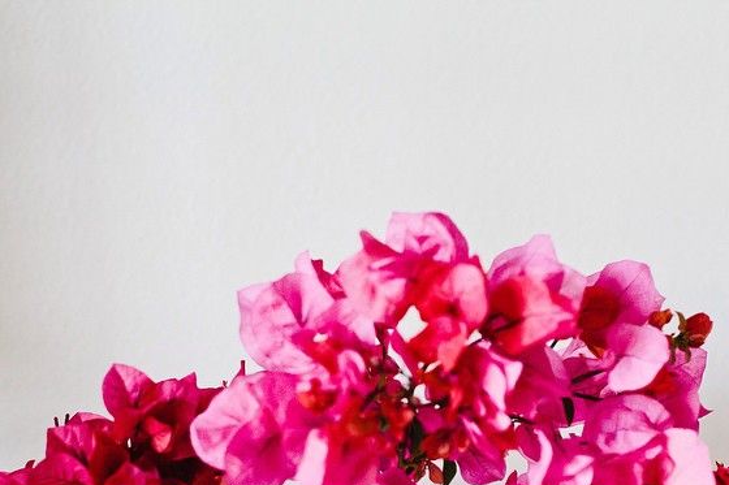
The magenta flower at pixel (x=531, y=297) — how wide is it in reality (centimeters)? Format: JSON
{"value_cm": 4.6}
What's the depth to the magenta flower at pixel (x=531, y=297) (centimeters)? Format: JSON
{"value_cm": 67.1}
The pink flower at pixel (x=471, y=414) width (centimeters)? Format: JSON
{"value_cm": 3.4}
length the pink flower at pixel (x=471, y=414) please
Report lengths in centimeters. Format: JSON
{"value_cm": 5.2}
